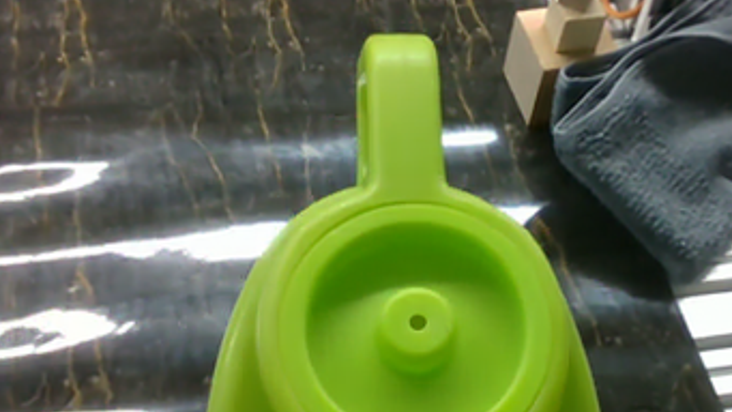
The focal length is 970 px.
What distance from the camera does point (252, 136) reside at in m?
0.68

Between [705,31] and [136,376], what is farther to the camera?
[705,31]

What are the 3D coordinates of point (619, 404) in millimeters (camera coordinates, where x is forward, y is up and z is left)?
(571, -119, -152)

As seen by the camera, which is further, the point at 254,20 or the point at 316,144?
the point at 254,20

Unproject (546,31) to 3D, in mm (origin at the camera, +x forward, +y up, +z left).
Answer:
(672, 122, -126)

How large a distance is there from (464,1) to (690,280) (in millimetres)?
297

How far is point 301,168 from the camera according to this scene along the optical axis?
66.7 centimetres

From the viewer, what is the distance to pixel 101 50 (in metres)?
0.72

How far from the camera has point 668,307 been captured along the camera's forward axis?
24.18 inches

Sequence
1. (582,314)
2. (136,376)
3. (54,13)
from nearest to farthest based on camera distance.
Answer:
(136,376) → (582,314) → (54,13)

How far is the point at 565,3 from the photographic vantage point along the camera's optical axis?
646 millimetres

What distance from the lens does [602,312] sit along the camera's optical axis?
23.99 inches

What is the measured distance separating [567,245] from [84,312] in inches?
12.11

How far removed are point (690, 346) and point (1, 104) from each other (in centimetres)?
48.6

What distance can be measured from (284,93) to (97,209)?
6.18 inches

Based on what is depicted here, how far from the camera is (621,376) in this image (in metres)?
0.58

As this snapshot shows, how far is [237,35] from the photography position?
740 millimetres

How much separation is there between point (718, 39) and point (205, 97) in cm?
35.6

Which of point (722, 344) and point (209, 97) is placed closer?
point (722, 344)

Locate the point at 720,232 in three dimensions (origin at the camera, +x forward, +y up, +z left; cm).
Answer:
(62.2, -1.7, -23.2)

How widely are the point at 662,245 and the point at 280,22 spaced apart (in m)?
0.34

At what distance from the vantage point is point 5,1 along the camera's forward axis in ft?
2.45

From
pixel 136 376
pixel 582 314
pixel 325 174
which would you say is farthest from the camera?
pixel 325 174
